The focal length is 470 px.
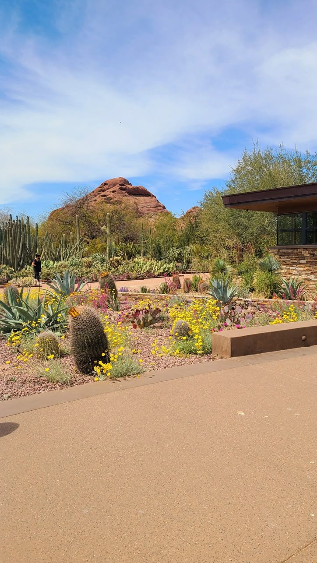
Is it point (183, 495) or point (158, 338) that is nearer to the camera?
point (183, 495)

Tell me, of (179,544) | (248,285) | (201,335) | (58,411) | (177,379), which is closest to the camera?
(179,544)

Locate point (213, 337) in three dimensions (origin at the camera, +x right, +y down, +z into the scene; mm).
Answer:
(787, 806, 6780)

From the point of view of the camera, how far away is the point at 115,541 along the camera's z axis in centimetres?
254

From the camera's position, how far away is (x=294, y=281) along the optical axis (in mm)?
13625

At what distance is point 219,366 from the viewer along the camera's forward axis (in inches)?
240

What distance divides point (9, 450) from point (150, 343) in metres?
4.37

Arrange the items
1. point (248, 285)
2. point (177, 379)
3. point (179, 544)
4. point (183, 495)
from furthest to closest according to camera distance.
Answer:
point (248, 285), point (177, 379), point (183, 495), point (179, 544)

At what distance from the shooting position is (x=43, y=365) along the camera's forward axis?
6.50 m

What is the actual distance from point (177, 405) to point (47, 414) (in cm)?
126

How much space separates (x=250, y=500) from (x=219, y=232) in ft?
82.0

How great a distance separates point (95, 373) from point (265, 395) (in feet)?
7.39

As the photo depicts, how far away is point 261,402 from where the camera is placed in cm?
470

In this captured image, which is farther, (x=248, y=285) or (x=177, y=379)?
(x=248, y=285)

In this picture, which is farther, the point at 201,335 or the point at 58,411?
the point at 201,335

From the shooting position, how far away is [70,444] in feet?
12.4

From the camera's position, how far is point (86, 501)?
2.93 m

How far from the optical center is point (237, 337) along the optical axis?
657 centimetres

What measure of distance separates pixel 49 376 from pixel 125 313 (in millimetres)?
4586

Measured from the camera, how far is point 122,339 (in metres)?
7.38

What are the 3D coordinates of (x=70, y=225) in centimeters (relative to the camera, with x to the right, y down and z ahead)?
(-818, -520, 4375)

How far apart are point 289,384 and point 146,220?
4296cm

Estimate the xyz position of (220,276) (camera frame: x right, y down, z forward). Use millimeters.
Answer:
(2049, -152, 15544)
